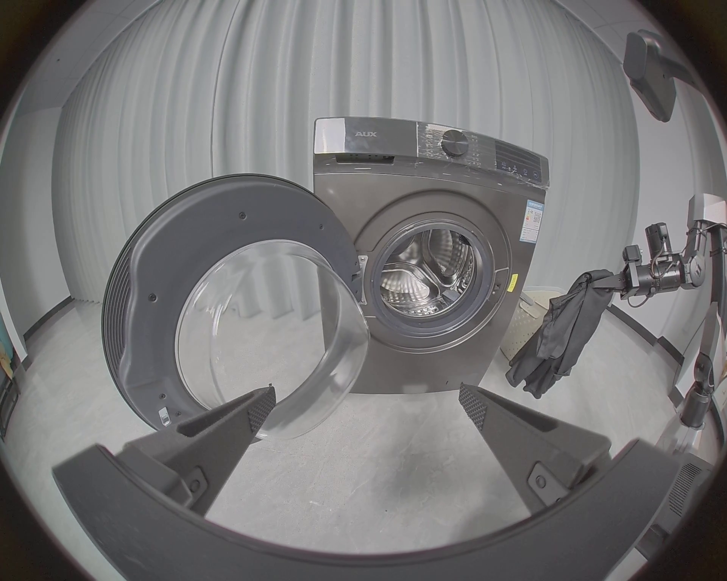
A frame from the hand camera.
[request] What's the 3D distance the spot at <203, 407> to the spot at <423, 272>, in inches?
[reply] 31 inches
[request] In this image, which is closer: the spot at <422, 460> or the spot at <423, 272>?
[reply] The spot at <422, 460>
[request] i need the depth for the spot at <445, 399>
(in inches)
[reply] 27 inches
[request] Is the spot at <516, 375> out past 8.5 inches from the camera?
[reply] Yes
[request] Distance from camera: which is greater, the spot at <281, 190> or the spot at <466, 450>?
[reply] The spot at <466, 450>
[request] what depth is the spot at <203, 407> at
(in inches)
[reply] 7 inches
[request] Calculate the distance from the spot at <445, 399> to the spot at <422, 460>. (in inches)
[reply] 10 inches
